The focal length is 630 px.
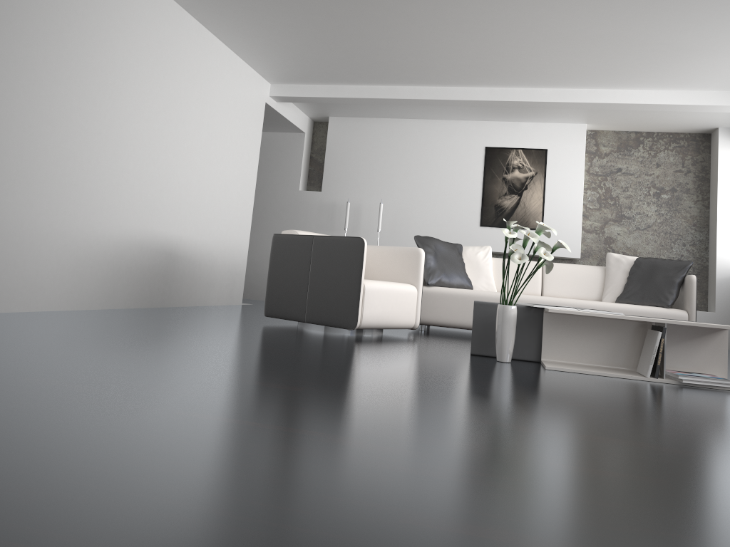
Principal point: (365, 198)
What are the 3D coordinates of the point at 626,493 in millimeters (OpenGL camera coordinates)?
(519, -587, -1244)

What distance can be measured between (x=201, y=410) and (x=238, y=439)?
0.94 ft

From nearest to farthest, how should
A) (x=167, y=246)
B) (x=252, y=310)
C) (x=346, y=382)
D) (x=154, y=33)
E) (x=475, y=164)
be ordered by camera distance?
(x=346, y=382) → (x=154, y=33) → (x=167, y=246) → (x=252, y=310) → (x=475, y=164)

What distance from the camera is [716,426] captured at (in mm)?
2076

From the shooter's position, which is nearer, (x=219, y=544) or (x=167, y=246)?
(x=219, y=544)

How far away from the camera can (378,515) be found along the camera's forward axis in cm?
101

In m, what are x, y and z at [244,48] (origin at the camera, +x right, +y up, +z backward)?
(-1.17, 1.46, -6.11)

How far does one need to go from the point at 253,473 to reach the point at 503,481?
50cm

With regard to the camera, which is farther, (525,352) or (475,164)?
(475,164)

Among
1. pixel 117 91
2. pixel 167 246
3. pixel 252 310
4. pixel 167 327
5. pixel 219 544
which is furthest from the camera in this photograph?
pixel 252 310

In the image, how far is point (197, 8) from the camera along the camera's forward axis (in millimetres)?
5249

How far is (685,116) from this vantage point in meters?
6.94

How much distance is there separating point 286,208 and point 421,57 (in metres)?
3.23

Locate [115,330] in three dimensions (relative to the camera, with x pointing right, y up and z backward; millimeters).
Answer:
(-1296, -687, -3266)

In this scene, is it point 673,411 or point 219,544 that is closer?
point 219,544

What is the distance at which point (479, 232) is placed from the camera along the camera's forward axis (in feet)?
25.2

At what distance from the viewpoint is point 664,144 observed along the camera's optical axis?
25.0 feet

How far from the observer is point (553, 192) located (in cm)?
756

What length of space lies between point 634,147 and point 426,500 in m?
7.41

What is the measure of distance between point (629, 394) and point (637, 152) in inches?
223

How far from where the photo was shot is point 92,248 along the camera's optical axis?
4334mm

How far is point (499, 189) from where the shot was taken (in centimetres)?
771

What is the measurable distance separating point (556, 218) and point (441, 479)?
6.64 metres
